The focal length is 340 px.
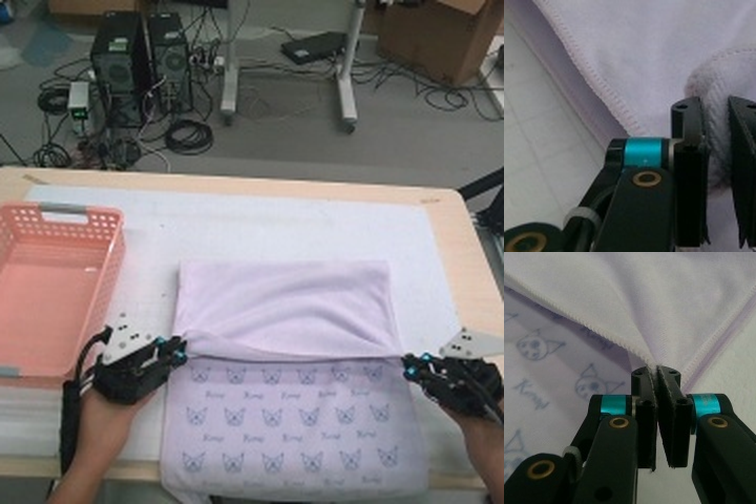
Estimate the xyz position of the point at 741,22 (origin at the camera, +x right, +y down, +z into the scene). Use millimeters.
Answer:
(69, -64, 199)

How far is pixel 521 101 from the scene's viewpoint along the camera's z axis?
16.7cm

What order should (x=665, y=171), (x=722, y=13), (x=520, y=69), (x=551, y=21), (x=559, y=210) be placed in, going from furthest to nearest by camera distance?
(x=722, y=13) → (x=520, y=69) → (x=551, y=21) → (x=559, y=210) → (x=665, y=171)

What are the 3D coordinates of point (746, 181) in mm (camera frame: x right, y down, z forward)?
(28, 13, 79)

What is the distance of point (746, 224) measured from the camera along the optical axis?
0.078 meters

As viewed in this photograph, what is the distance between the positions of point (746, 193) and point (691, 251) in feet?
0.109

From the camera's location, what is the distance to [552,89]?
0.172m

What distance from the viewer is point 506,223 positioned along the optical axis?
0.130 meters

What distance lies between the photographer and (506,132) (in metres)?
0.156

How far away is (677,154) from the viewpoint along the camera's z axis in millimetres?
77

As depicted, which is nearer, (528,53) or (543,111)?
(543,111)

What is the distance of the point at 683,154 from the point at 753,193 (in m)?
0.018

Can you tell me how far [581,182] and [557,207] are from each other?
0.013 metres

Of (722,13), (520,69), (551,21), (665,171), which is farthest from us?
(722,13)

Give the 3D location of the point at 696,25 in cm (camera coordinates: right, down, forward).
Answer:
(3.9, -5.9, 19.4)

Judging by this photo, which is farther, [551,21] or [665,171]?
[551,21]

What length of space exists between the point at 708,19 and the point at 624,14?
2.01 inches

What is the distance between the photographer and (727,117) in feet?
0.333

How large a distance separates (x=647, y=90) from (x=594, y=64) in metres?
0.027

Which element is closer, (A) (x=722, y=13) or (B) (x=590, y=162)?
(B) (x=590, y=162)

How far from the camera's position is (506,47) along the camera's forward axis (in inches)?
7.59

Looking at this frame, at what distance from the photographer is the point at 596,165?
14.4 centimetres

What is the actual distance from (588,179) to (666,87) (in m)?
0.057
